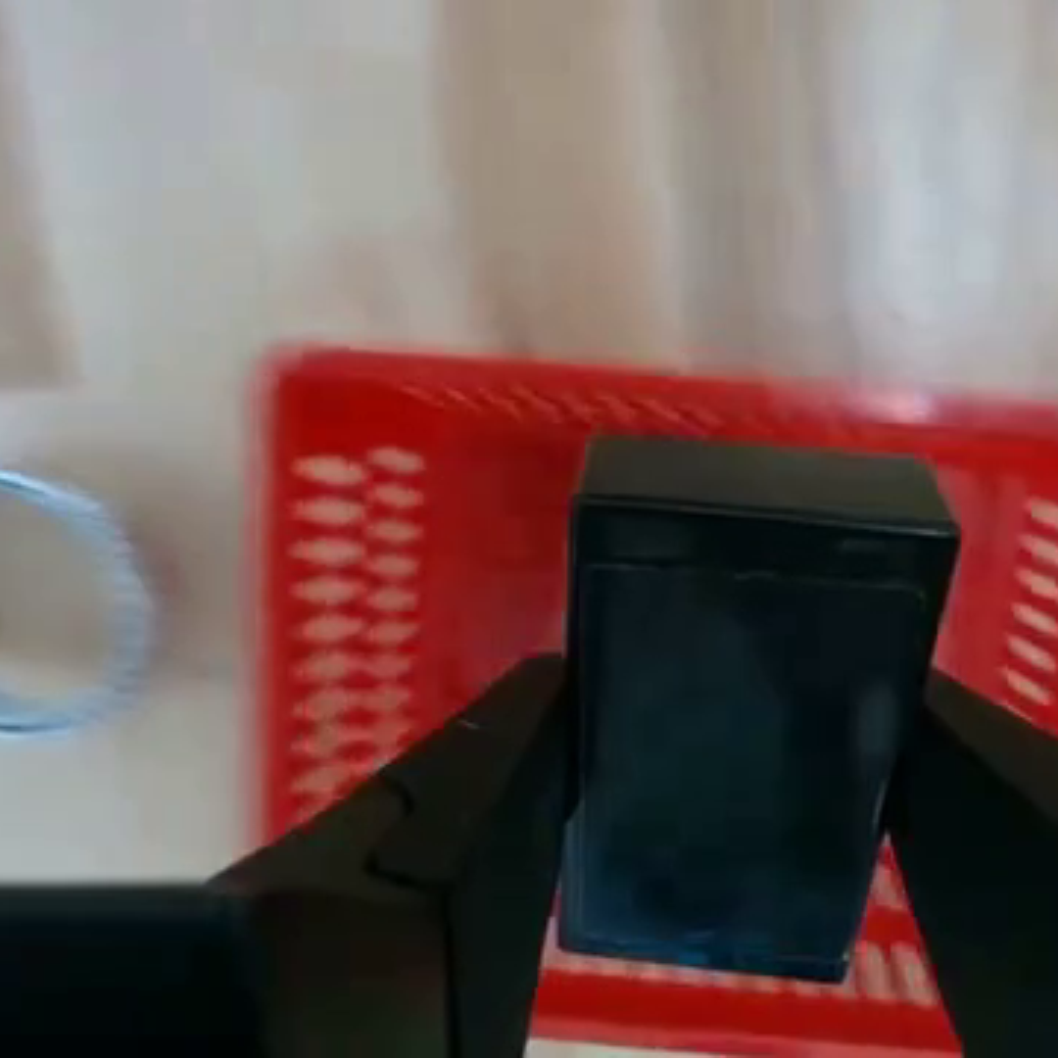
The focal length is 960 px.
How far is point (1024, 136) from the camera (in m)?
0.189
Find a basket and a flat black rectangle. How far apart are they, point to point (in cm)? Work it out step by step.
Basket: pixel (401, 559), depth ~ 19.2 cm
Flat black rectangle: pixel (753, 709), depth ~ 9.1 cm
Offset across the image ~ 6.0 cm
Depth offset = 19.2 - 9.1 = 10.1 cm
Straight-line distance = sqrt(offset across the image**2 + depth offset**2) = sqrt(6.0**2 + 10.1**2) = 11.7 cm
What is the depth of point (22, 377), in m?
0.204
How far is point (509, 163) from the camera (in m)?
0.193
